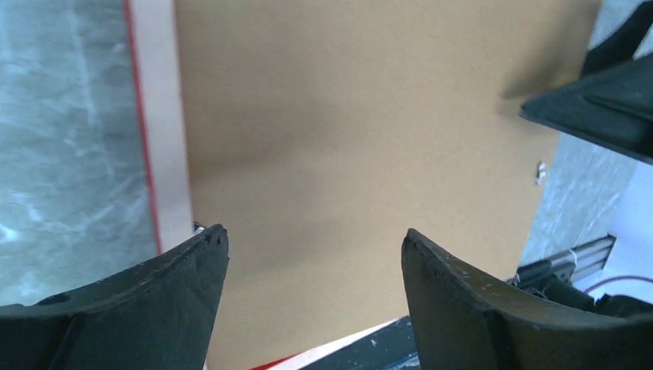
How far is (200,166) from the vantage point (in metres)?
0.184

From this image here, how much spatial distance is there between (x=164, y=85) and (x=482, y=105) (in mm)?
209

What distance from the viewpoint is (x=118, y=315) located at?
72mm

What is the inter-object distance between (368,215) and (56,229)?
17.2 cm

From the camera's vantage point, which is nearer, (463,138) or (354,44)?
(354,44)

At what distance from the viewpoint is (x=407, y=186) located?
0.851 ft

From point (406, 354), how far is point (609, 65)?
0.328 metres

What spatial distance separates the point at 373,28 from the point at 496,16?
0.095m

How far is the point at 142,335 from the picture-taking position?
0.082 meters

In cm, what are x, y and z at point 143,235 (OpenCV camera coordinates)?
(-9.5, 2.6, 19.3)

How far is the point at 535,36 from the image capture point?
262 millimetres

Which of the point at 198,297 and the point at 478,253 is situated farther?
the point at 478,253

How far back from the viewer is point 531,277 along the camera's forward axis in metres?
0.528

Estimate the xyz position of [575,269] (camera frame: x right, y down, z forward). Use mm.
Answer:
(438, 148, 640)

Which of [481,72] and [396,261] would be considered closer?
[481,72]

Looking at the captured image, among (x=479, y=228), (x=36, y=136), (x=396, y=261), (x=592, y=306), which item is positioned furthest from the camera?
(x=592, y=306)

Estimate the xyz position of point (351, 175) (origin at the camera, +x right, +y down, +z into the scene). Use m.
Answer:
(0.015, -0.006, 0.230)

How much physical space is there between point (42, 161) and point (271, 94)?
0.104 m

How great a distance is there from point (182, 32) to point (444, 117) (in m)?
0.169

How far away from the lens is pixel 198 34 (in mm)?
164

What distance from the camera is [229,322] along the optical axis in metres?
0.226

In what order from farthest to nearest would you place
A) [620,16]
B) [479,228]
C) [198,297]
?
[620,16] > [479,228] > [198,297]

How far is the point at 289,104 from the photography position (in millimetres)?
193
